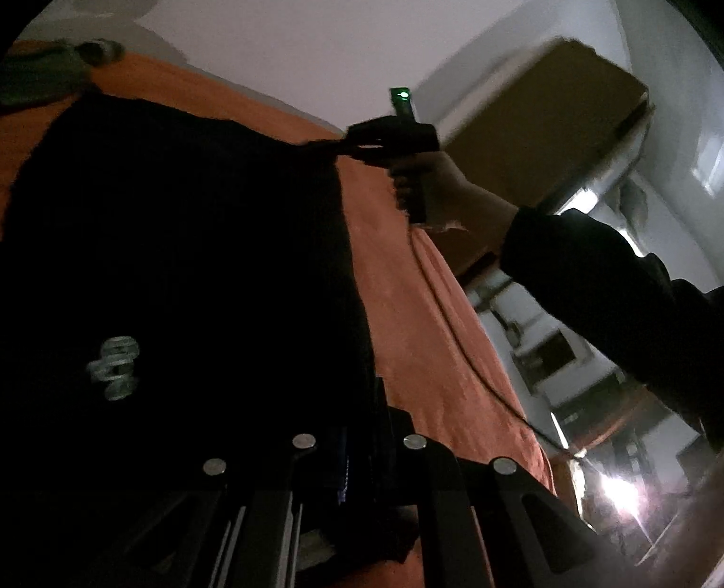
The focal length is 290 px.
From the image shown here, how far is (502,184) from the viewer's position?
100.0 centimetres

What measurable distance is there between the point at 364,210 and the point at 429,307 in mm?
232

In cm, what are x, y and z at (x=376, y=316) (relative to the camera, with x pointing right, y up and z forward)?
(1.9, -3.0, 38.0)

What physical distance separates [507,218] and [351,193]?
0.42 metres

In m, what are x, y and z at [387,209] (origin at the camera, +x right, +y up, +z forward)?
(0.059, 0.198, 0.664)

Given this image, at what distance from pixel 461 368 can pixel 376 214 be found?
1.156 feet

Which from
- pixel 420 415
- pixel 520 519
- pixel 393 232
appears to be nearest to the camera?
pixel 520 519

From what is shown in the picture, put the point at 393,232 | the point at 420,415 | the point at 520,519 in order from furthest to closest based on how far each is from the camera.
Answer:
the point at 393,232 → the point at 420,415 → the point at 520,519

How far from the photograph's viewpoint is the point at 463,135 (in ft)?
3.47

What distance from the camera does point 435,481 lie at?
0.210 feet

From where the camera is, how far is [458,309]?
584mm

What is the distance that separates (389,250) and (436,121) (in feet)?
3.00

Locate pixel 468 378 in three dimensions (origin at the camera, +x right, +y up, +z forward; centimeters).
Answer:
(17.8, -13.9, 44.9)

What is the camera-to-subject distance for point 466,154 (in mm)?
1072

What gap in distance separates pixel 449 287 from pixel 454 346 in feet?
0.60

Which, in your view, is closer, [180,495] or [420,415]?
[180,495]

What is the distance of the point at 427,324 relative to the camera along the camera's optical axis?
1.507 ft

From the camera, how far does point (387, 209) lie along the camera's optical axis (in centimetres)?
66.9

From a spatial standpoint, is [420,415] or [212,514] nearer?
[212,514]

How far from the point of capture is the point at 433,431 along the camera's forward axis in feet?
1.05

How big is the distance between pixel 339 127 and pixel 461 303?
757 mm

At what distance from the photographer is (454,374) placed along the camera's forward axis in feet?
1.40
